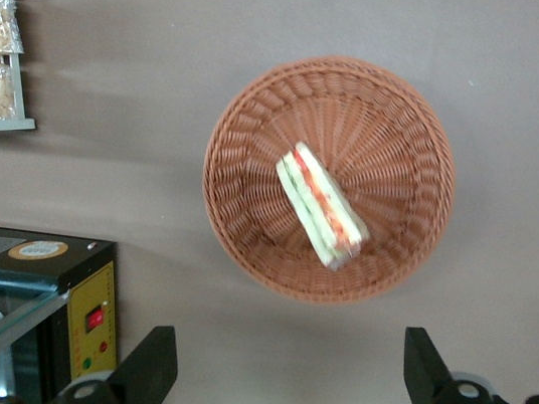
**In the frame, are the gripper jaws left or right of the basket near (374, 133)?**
Left.

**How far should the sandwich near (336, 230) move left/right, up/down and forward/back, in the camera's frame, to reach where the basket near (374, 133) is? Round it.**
Right: 5 cm, then up: 12 cm, then forward: 7 cm.

